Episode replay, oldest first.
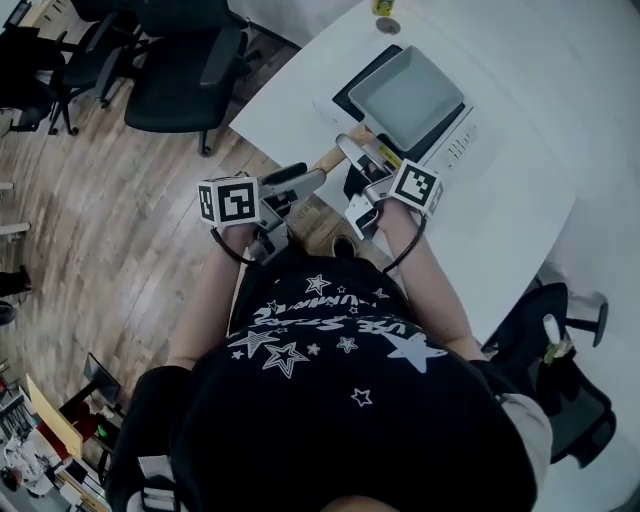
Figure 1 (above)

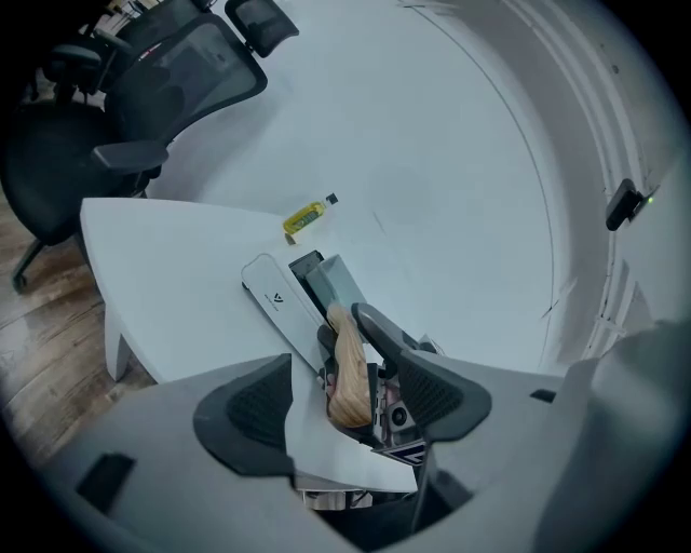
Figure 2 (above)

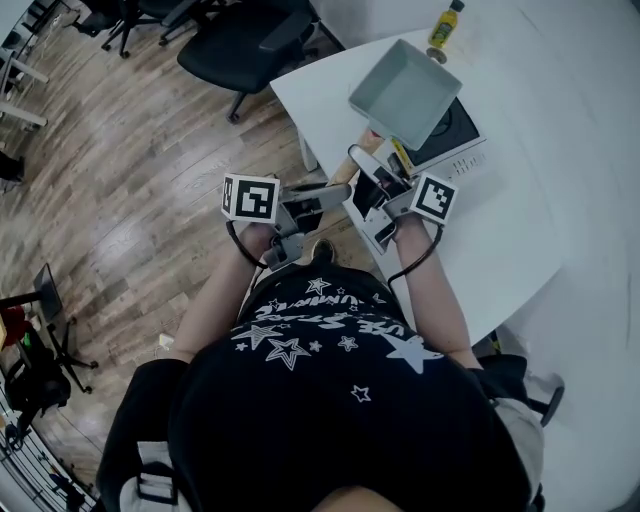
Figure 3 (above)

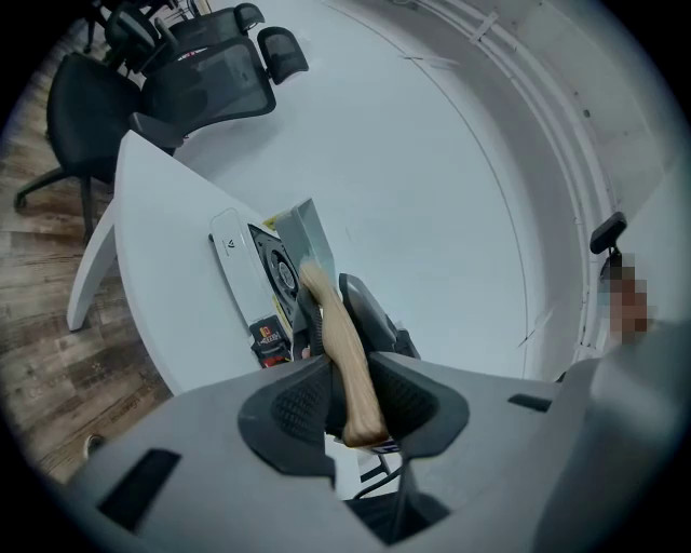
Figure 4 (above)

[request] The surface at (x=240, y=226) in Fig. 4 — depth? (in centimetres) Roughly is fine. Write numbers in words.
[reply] twenty-seven centimetres
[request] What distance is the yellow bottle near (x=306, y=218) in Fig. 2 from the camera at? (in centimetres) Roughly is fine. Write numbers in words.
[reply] fifty-three centimetres
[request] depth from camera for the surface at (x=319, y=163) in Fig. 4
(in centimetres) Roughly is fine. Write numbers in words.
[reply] seventy-one centimetres
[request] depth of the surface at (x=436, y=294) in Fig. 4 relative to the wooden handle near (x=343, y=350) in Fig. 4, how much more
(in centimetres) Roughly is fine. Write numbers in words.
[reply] seventy-three centimetres
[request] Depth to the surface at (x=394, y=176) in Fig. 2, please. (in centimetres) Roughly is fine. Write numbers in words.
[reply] fifty-nine centimetres
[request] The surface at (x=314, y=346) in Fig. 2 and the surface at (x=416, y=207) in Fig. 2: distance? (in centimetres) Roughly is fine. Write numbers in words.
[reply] sixty-five centimetres
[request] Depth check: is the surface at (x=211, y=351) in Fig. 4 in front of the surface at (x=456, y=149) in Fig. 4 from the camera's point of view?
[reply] yep
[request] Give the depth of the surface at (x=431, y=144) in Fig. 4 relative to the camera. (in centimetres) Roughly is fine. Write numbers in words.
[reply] seventy-seven centimetres
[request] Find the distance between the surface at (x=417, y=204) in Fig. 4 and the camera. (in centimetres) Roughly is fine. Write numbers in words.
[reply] seventy-eight centimetres
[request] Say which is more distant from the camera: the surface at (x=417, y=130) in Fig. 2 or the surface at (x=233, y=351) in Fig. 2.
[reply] the surface at (x=417, y=130) in Fig. 2
